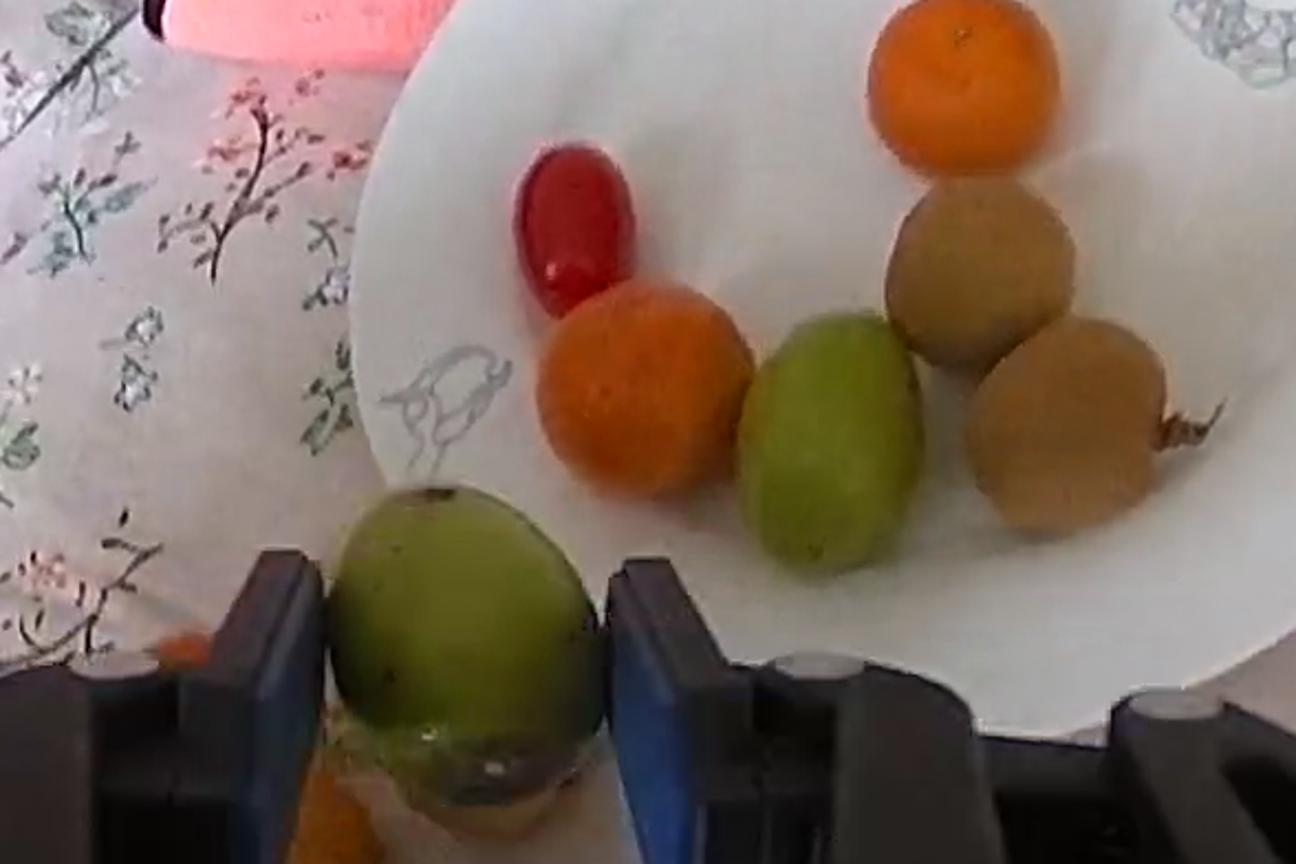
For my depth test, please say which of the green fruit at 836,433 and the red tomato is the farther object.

The red tomato.

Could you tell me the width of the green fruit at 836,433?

Approximately 2.5 centimetres.

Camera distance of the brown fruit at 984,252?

Approximately 22.0 centimetres.

